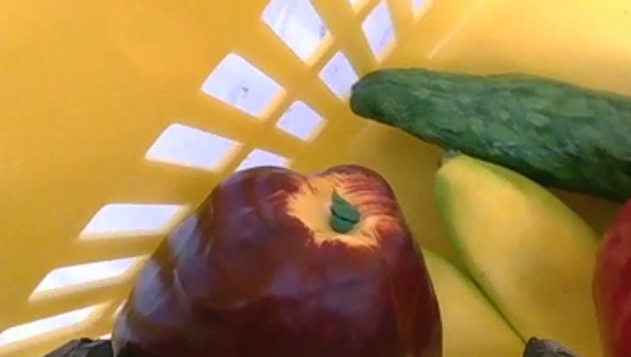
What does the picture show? A close view inside a yellow basket with slotted sides, holding a shiny dark red item, a long green item and some yellow-green items that look like toy produce.
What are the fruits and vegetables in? A yellow basket
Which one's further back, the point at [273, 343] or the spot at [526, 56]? the spot at [526, 56]
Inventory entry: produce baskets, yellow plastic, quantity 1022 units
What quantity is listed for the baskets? 1022 units
